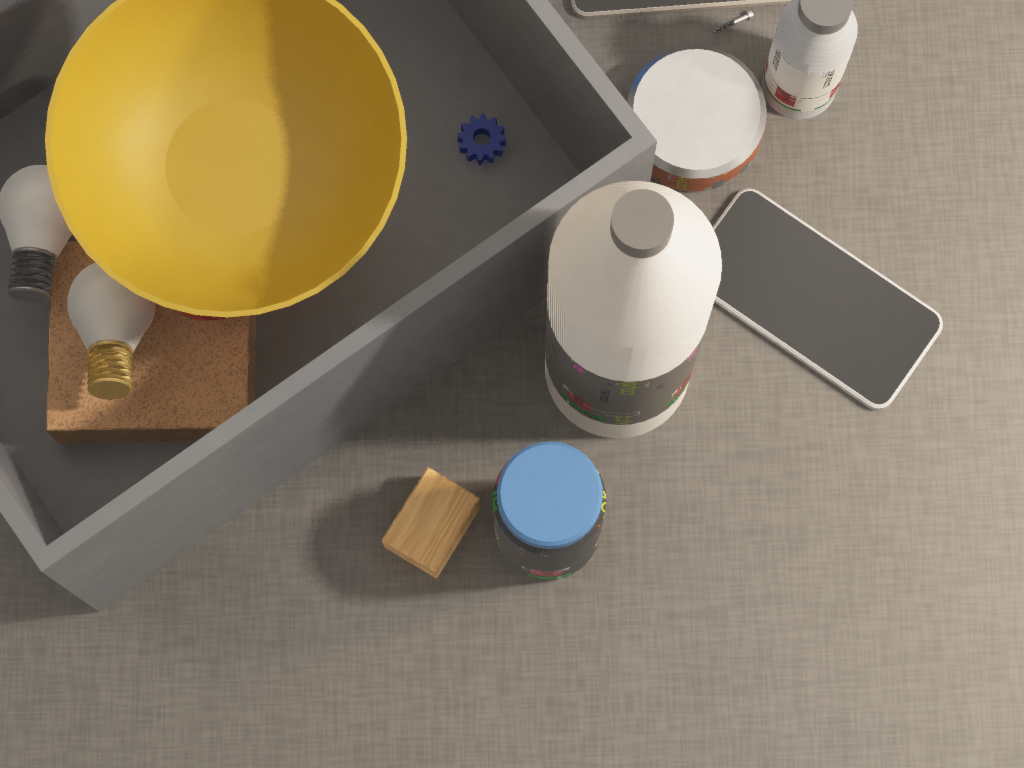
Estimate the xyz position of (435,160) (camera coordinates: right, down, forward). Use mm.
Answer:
(-47, -138, 1438)

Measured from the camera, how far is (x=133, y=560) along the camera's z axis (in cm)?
132.4

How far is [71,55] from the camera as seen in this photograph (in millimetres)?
1246

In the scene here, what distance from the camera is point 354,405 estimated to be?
1.344m

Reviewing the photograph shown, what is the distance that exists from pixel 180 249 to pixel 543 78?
237 mm

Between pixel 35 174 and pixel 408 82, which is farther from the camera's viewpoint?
pixel 408 82

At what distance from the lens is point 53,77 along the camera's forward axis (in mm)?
1443

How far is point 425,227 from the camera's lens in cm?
142.9

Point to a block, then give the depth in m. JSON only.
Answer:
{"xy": [431, 522], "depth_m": 1.361}

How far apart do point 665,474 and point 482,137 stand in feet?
0.781

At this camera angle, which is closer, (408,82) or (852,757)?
(852,757)

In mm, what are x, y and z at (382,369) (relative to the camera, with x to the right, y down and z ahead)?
(-73, -8, 1312)

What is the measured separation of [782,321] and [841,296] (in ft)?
0.129

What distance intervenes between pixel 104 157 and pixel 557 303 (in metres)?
0.282

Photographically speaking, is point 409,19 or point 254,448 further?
point 409,19

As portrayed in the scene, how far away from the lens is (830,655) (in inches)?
54.06

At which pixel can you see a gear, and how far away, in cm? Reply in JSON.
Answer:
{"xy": [476, 130], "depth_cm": 143.2}

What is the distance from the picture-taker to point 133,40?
1283 millimetres

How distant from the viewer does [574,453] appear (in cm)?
127.4
